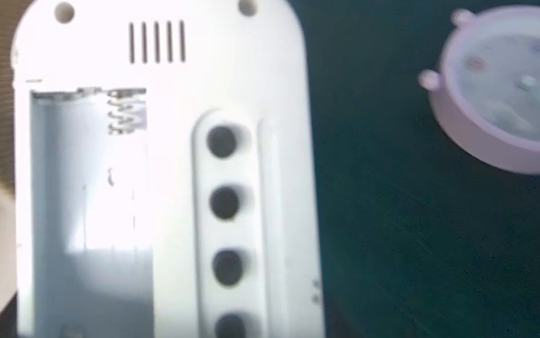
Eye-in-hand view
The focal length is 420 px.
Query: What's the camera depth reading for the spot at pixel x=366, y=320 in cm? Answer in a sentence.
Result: The z-distance from the camera to the spot at pixel x=366, y=320 is 27.2 centimetres.
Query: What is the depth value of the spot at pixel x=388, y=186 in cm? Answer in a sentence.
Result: Relative to the camera, the spot at pixel x=388, y=186 sits at a depth of 29.6 centimetres.
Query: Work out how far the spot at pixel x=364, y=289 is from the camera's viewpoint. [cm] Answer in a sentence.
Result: The camera is separated from the spot at pixel x=364, y=289 by 27.8 centimetres.
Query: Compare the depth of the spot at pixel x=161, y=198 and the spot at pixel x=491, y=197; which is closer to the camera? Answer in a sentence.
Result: Of the spot at pixel x=161, y=198 and the spot at pixel x=491, y=197, the shallower in depth is the spot at pixel x=161, y=198.
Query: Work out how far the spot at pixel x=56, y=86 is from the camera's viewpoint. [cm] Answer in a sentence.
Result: Measured from the camera, the spot at pixel x=56, y=86 is 6.7 centimetres away.
